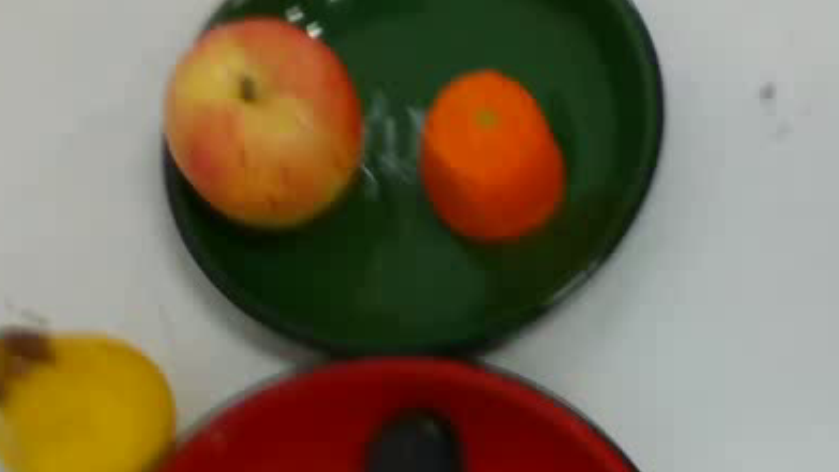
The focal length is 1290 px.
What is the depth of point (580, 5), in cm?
58.4
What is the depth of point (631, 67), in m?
0.565
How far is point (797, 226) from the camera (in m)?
0.555
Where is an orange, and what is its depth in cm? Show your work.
Pixel: (490, 155)
Edge pixels: (454, 79), (520, 235)
Span in pixels = √((520 - 454)² + (235 - 79)²) = 169 px
Real span ≈ 7.1 cm
Depth = focal length × real span / span in pixels = 1290 × 7.1 / 169 = 54.2 cm
